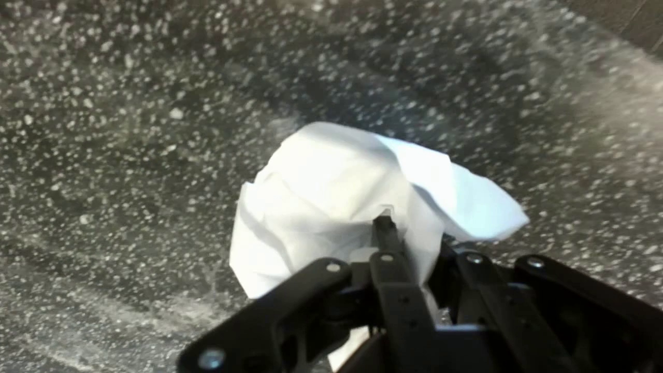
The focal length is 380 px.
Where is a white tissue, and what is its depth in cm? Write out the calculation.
Position in the image: (344, 175)
Endpoints: (235, 214), (505, 191)
Apparent size = √((505 - 235)² + (214 - 191)²) = 271 px
Physical size ≈ 11.3 cm
Depth = focal length · physical size / apparent size = 380 · 11.3 / 271 = 15.8 cm
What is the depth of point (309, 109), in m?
0.149
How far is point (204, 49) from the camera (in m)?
0.144
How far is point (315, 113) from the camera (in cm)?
15.0
